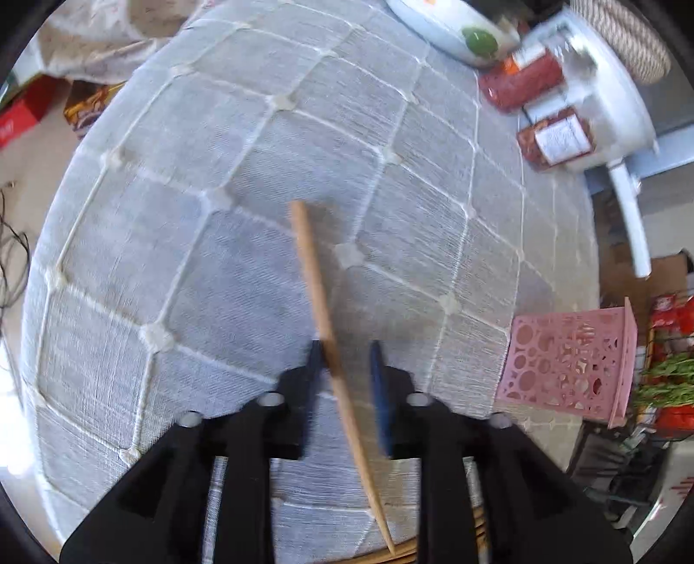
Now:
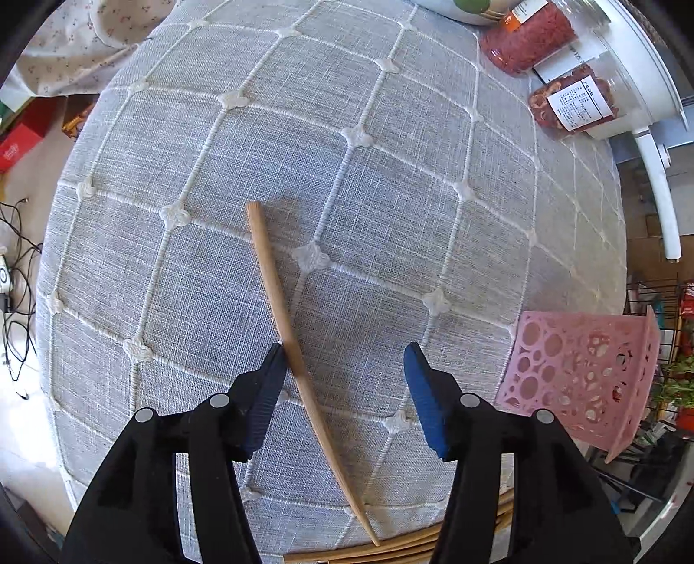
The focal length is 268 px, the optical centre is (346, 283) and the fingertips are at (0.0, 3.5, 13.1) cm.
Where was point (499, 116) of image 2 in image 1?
[494, 149]
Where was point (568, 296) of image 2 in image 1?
[550, 308]
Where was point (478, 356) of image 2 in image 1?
[482, 355]
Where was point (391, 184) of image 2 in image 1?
[415, 199]
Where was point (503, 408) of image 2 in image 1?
[502, 405]
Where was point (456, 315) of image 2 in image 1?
[465, 316]
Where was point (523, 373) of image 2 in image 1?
[520, 369]
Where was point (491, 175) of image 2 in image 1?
[488, 198]
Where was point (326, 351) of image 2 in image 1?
[359, 345]
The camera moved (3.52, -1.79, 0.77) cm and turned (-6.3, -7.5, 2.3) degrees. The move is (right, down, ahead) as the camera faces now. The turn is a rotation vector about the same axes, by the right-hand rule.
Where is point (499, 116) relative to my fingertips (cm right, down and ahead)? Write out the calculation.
Match in image 1: (494, 149)
Lens distortion: significant, but it mostly cancels in the depth
With the camera's turn undone = (494, 149) rotated by (6.3, 7.5, -2.3) degrees = (549, 87)
Shift in x = 549 - 499 = 50 px
Pixels from centre = 549 - 346 = 203 px
Depth = (focal length * move right - pixels from centre * move ahead) / shift = (268 * 3.52 - 203 * 0.77) / 50 = (943.36 - 156.31) / 50 = 787.05 / 50 = 15.7 cm
Right of the camera ≈ 12.2 cm
Down from the camera ≈ -13.4 cm
Offset = (right, down, depth) - fingertips = (12.2, -13.4, 15.7) - (0.0, 3.5, 13.1) = (12.2, -16.9, 2.6) cm
Between the fingers? no
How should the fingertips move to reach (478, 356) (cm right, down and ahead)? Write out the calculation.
Match in image 1: (482, 355)
Lens distortion: too large to triangulate
Estimated depth ≈ 15.1 cm
Right of the camera ≈ 8.4 cm
Down from the camera ≈ 4.6 cm
Offset = (right, down, depth) - fingertips = (8.4, 4.6, 15.1) - (0.0, 3.5, 13.1) = (8.4, 1.1, 2.0) cm
Between the fingers? no
